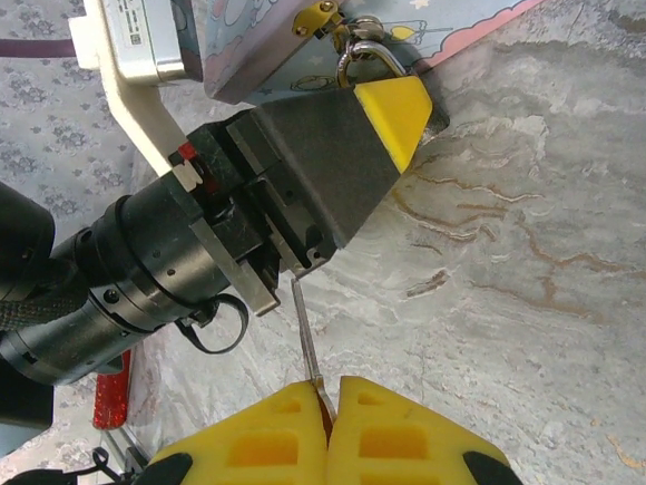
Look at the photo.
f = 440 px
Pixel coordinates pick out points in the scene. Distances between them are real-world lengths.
Point (x=188, y=194) and point (x=55, y=302) sit about 6.3 cm from each other.
Relative to the camera, point (x=409, y=171) sits at a depth of 20.2 cm.
Point (x=385, y=252) sits 21.0 cm from the camera.
In the depth comparison of point (x=599, y=202) and point (x=491, y=309), the closer one is point (x=599, y=202).
Between point (x=392, y=438) and point (x=55, y=302), the object deeper in the scene is point (x=55, y=302).
From the look of it, point (x=188, y=194) is 14.2 cm from the camera.
The distance from point (x=409, y=171) to point (x=491, y=309) is 7.5 cm.
